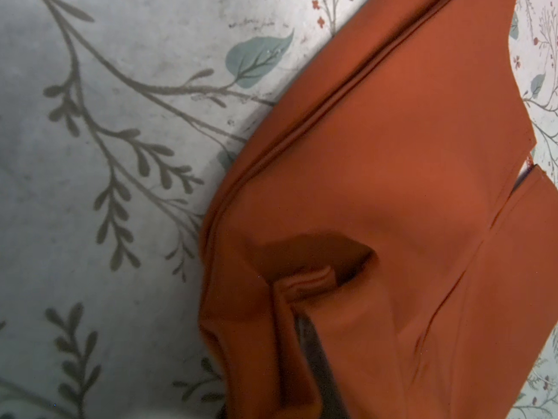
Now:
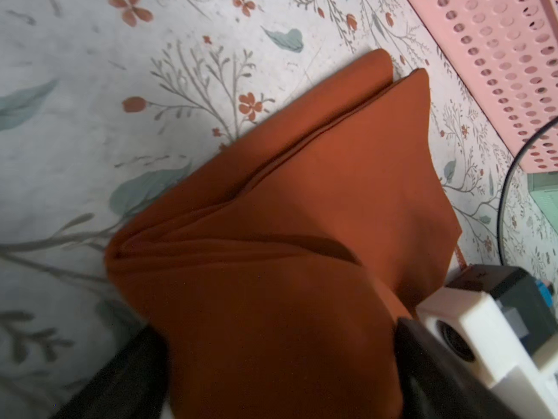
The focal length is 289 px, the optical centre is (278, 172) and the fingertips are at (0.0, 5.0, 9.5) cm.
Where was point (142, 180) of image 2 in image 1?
[252, 44]
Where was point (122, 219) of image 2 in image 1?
[237, 79]
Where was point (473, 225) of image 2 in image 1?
[551, 147]
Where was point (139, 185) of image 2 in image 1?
[249, 49]
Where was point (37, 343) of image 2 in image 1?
[177, 176]
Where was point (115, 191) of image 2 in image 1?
[230, 51]
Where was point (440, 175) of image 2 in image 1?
[523, 86]
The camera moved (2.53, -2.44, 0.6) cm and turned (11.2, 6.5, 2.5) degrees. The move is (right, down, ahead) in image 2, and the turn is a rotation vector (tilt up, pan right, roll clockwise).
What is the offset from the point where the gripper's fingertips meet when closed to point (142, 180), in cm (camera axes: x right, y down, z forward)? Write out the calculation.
Same point in image 1: (252, 44)
Lens distortion: small
With the camera's turn undone = (252, 44) rotated by (-11.2, -6.5, -2.5) degrees = (217, 107)
Parallax in x = 217 − 142 = 75 px
Pixels from centre = 217 − 278 = -61 px
Depth = (focal length × move right − pixels from centre × move ahead) / parallax = (289 × 2.53 − (-61) × 0.6) / 75 = (731.17 − (-36.6)) / 75 = 767.77 / 75 = 10.2 cm
Right of the camera = (x − centre x) × depth / focal length = (142 − 278) × 10.2 / 289 = -4.8 cm
Down from the camera = (y − centre y) × depth / focal length = (180 − 172) × 10.2 / 289 = 0.3 cm
From the fingertips = (right, down, depth) − fingertips = (-4.8, 0.3, 10.2) − (0.0, 5.0, 9.5) = (-4.8, -4.7, 0.7) cm
Is that point where the fingertips would close? no
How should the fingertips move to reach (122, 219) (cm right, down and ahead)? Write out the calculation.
Same point in image 1: (237, 79)
Lens distortion: small
With the camera's turn undone = (237, 79) rotated by (-11.2, -6.5, -2.5) degrees = (202, 140)
Parallax in x = 202 − 122 = 80 px
Pixels from centre = 202 − 278 = -76 px
Depth = (focal length × move right − pixels from centre × move ahead) / parallax = (289 × 2.53 − (-76) × 0.6) / 80 = (731.17 − (-45.6)) / 80 = 776.77 / 80 = 9.7 cm
Right of the camera = (x − centre x) × depth / focal length = (122 − 278) × 9.7 / 289 = -5.2 cm
Down from the camera = (y − centre y) × depth / focal length = (219 − 172) × 9.7 / 289 = 1.6 cm
From the fingertips = (right, down, depth) − fingertips = (-5.2, 1.6, 9.7) − (0.0, 5.0, 9.5) = (-5.2, -3.4, 0.2) cm
Is that point where the fingertips would close? no
